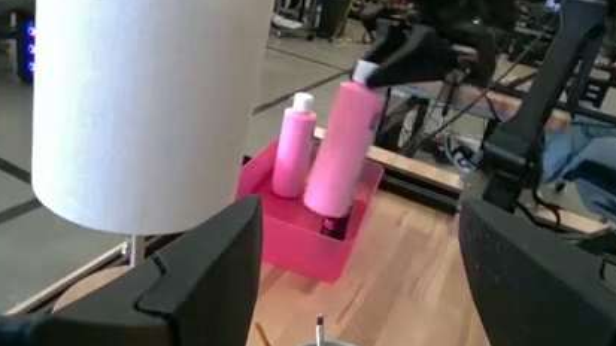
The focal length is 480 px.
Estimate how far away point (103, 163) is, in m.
0.305
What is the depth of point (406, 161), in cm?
98.2
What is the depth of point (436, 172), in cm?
94.4
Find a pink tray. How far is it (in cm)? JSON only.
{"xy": [302, 251], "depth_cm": 57.9}
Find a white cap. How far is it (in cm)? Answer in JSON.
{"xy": [302, 97], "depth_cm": 70.5}
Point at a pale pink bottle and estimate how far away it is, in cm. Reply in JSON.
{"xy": [357, 105], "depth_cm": 49.8}
